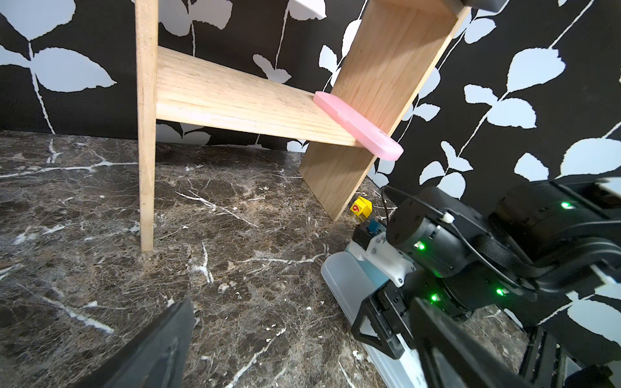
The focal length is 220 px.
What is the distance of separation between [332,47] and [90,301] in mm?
704

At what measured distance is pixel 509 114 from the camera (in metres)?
0.589

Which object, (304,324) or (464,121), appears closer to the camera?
(304,324)

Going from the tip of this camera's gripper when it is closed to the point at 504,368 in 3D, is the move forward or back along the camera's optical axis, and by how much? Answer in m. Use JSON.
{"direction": "back", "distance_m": 0.033}

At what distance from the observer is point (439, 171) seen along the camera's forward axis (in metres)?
0.728

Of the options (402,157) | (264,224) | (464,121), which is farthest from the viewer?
(402,157)

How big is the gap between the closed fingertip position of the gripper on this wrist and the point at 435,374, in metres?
0.053

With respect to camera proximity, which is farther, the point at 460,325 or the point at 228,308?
the point at 460,325

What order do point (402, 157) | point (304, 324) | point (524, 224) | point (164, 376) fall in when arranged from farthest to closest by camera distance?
point (402, 157)
point (304, 324)
point (524, 224)
point (164, 376)

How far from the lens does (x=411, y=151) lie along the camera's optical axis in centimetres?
79.9

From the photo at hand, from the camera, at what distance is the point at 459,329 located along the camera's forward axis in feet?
0.248

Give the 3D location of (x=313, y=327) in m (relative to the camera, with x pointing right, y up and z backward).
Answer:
(0.012, -0.196, -0.328)

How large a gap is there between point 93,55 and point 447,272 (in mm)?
629

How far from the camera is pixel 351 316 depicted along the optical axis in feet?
1.102

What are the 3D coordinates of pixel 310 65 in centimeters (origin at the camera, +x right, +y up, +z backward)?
(1.6, 33.0, -62.4)

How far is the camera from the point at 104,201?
13.65 inches

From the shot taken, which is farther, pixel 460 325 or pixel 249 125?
pixel 460 325

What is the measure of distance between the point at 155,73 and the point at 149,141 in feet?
0.210

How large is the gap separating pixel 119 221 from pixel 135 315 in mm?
145

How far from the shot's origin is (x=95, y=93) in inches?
16.83

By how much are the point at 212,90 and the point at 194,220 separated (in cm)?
21.4

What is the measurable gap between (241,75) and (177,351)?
0.403 m

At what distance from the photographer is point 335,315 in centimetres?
35.7

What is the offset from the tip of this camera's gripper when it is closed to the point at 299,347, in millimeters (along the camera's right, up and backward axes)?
(-8, -156, -206)

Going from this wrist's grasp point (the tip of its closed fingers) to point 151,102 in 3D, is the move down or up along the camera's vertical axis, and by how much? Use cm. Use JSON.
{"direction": "up", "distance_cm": 12.5}

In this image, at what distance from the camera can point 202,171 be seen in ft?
1.612

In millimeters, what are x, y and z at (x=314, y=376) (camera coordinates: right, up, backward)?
(12, -228, -282)
